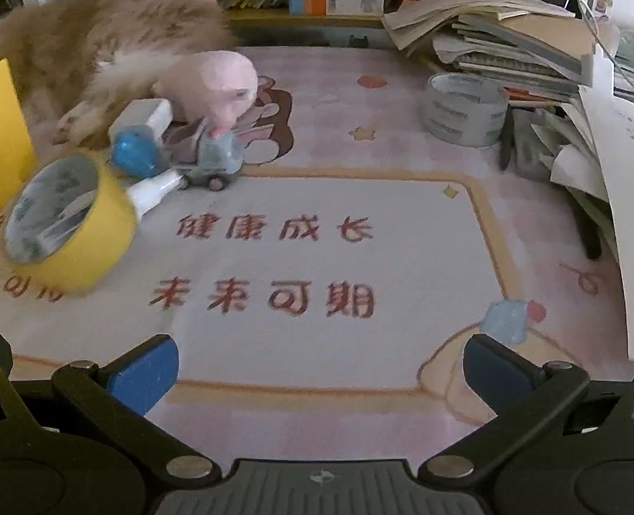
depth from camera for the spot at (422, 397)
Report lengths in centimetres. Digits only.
21.6

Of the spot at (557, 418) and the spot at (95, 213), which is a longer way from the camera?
spot at (95, 213)

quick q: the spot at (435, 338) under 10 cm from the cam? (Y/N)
N

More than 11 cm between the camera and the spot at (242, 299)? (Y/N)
Y

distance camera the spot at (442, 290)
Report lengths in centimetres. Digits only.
26.9

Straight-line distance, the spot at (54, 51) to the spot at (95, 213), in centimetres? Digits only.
36.5

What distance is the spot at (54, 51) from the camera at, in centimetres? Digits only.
43.9

